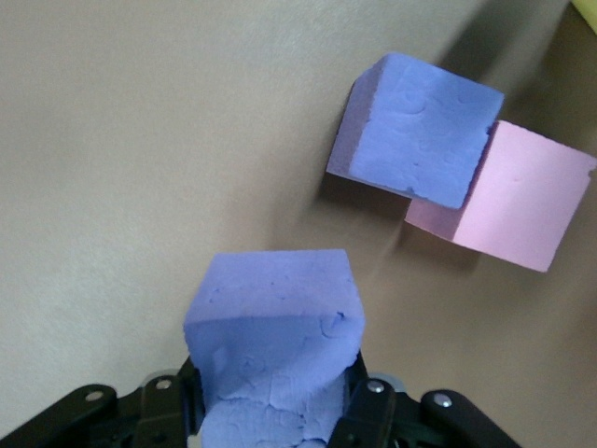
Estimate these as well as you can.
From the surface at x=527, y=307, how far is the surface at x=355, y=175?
19.0 cm

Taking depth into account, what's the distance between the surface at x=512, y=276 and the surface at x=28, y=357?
32.5 cm

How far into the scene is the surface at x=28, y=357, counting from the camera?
22.1 cm

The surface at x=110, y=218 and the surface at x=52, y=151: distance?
4.7 cm

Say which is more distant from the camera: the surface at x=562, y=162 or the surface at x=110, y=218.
The surface at x=110, y=218

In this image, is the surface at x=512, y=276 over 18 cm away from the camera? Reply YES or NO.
YES

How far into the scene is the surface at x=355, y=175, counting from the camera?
16.8 cm

